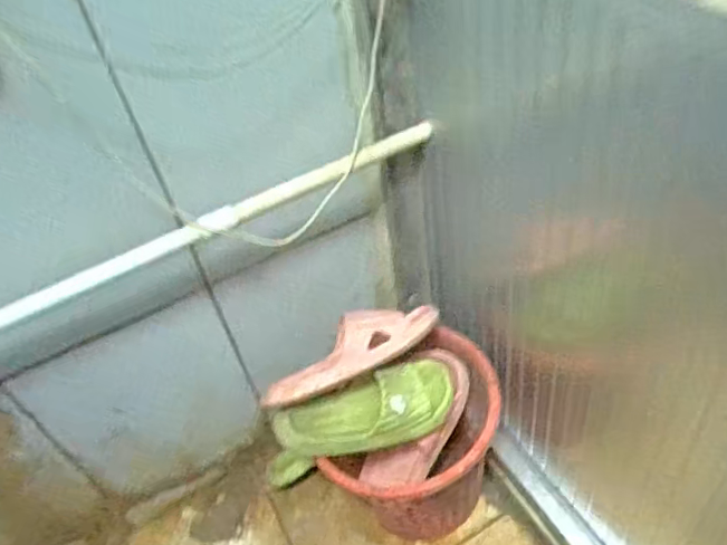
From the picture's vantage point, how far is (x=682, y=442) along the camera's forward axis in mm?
910

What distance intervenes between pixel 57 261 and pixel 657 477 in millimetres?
884

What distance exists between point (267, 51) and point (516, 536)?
727mm

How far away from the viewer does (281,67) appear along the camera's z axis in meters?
0.782

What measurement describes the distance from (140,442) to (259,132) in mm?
483

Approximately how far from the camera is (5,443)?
0.803 meters

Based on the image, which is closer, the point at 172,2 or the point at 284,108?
the point at 172,2

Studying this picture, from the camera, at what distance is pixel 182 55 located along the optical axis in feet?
2.208

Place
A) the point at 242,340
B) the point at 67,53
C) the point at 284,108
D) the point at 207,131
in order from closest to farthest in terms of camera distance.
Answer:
the point at 67,53
the point at 207,131
the point at 284,108
the point at 242,340

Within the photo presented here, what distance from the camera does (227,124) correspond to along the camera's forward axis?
2.480 feet

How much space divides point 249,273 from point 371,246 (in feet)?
0.566

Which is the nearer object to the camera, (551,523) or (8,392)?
(8,392)

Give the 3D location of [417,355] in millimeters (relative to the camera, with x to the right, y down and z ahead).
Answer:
(73, 112, 847)

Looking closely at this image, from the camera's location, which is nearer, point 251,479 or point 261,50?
point 261,50

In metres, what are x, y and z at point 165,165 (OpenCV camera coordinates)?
(-0.213, -0.115, 0.697)

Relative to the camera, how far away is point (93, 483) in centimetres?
91.7

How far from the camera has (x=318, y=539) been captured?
0.927 m

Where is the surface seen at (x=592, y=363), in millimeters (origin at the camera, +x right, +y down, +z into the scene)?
(354, 141, 953)

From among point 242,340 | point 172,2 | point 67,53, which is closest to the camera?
point 67,53

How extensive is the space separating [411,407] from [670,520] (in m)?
0.503

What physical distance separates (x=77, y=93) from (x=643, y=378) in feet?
2.700

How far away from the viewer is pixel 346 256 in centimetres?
88.7

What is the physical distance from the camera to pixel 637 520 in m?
0.985
